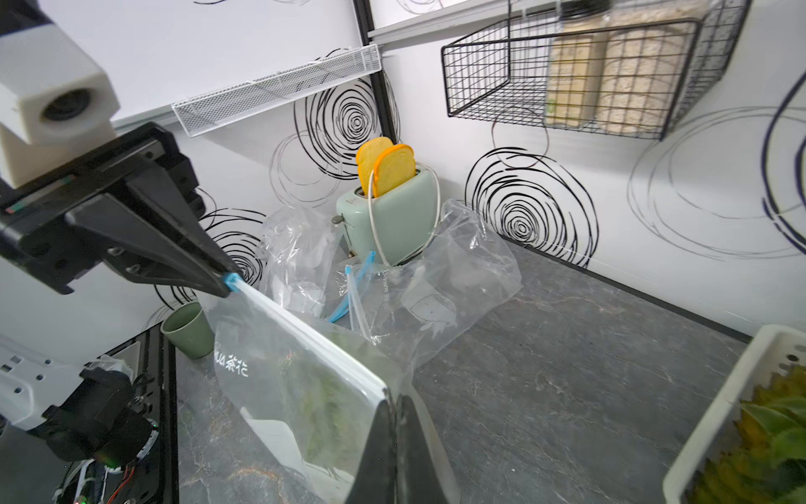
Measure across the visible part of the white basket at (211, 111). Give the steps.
Real size ≈ 46.7 cm
Edge pixels: (180, 121), (380, 60)
Size in pixels = sqrt((380 - 180)^2 + (121 - 60)^2) = 209 px
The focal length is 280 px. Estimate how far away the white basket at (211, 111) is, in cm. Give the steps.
Distance from the camera = focal length * real size / size in pixels = 280 * 46.7 / 209 = 62.6 cm
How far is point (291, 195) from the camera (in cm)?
76.9
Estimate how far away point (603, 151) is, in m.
0.451
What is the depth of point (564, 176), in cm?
51.9
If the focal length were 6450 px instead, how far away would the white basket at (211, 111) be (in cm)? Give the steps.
Distance from the camera = focal length * real size / size in pixels = 6450 * 46.7 / 209 = 1441.2 cm
